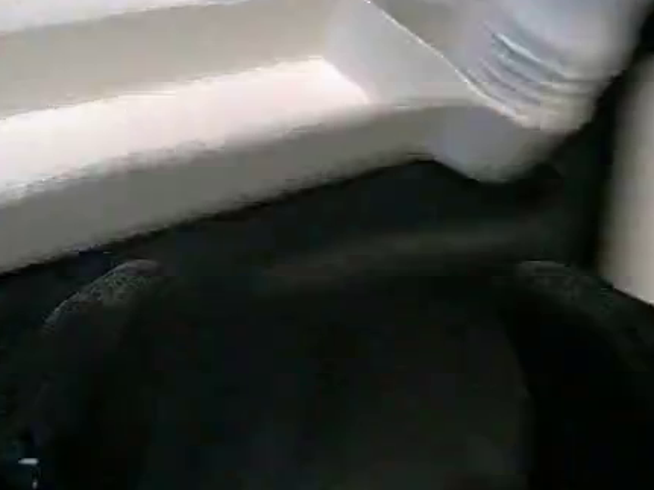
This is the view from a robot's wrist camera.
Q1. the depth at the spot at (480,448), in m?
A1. ~0.167 metres

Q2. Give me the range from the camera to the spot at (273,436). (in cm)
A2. ~15.5 centimetres

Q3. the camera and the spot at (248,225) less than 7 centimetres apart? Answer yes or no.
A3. No

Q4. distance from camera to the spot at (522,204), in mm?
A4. ~215 millimetres

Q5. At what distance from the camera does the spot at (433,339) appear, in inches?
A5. ~7.1 inches

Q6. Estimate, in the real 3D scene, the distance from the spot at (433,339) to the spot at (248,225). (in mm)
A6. ~65 millimetres

